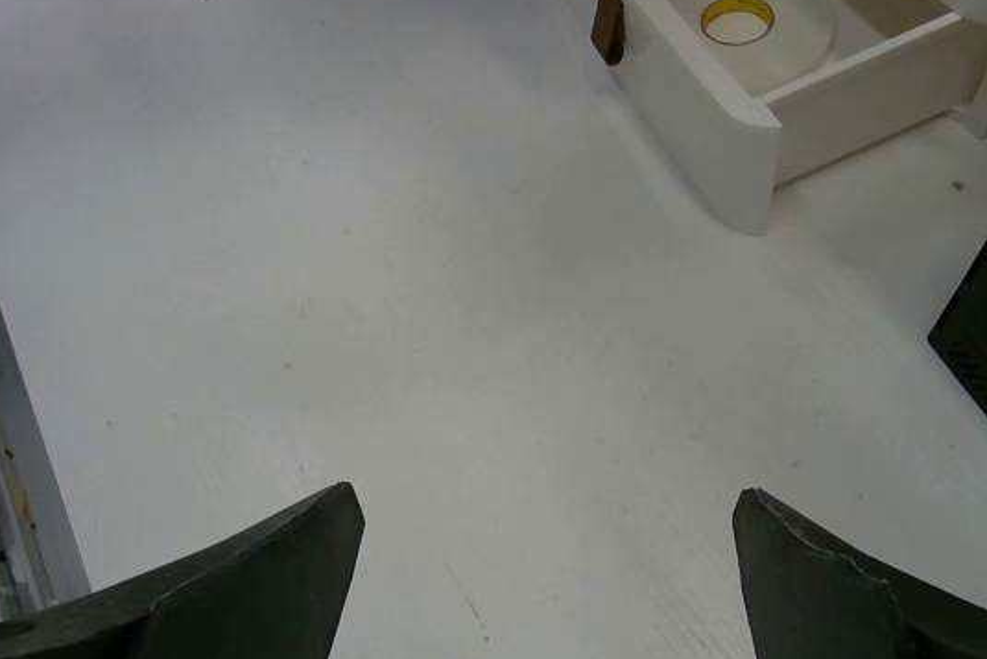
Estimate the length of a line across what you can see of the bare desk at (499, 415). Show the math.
True size ~ 48.5 cm
Endpoints: (37, 415), (982, 415)
Size in pixels = 982 - 37 = 945 px
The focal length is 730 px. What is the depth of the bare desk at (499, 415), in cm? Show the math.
Depth = focal length * true size / size in pixels = 730 * 48.5 / 945 = 37.5 cm
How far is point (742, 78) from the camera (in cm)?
42.1
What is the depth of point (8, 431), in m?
0.400
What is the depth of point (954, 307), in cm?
31.2
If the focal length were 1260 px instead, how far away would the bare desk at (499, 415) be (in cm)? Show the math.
Depth = focal length * true size / size in pixels = 1260 * 48.5 / 945 = 64.7 cm
